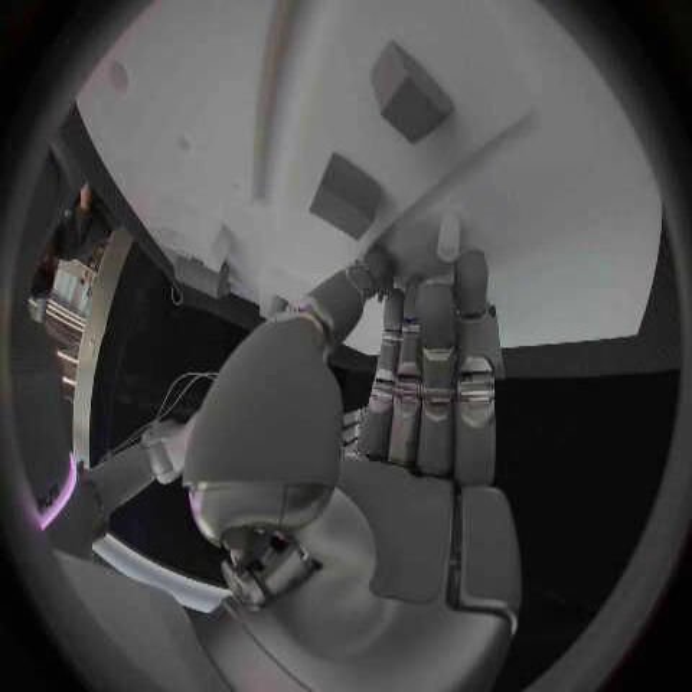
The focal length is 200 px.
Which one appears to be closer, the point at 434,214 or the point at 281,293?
the point at 434,214

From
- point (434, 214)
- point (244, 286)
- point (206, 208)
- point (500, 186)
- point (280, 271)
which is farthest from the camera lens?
point (244, 286)

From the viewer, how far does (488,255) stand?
0.08 meters

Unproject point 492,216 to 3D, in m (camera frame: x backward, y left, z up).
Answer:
(-0.062, -0.060, 0.043)

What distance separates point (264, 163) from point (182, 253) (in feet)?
0.54

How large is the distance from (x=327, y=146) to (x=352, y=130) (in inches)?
0.42

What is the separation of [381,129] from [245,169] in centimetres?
6.3

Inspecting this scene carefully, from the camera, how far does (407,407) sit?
0.09m

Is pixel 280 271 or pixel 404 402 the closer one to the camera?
pixel 404 402

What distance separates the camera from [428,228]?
0.08 meters

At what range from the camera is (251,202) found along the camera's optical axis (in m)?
0.09

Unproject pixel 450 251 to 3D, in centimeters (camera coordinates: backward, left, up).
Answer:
(-6.8, -4.0, 3.0)

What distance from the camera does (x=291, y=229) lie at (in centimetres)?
10.7

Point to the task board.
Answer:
(577, 216)

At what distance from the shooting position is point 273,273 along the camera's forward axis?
16.7cm

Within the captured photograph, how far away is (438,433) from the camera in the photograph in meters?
0.07

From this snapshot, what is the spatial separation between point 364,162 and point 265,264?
0.13 m

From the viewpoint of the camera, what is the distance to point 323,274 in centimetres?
14.4
